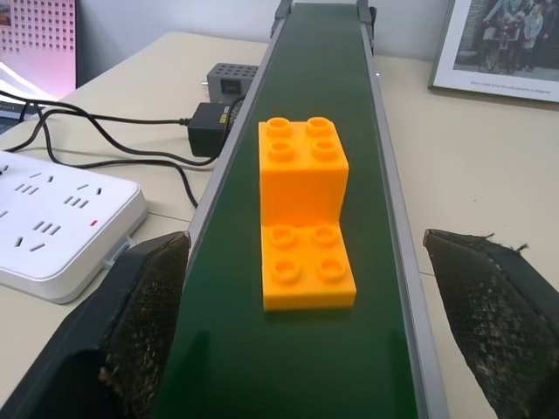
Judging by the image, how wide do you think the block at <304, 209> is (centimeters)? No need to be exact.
Roughly 3 centimeters.
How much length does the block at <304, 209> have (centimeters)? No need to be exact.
Roughly 7 centimeters.
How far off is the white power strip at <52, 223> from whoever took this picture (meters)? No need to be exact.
Roughly 0.22 meters.
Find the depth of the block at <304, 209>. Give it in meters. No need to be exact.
Roughly 0.13 meters.
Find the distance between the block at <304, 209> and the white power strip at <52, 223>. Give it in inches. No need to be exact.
Roughly 7 inches.
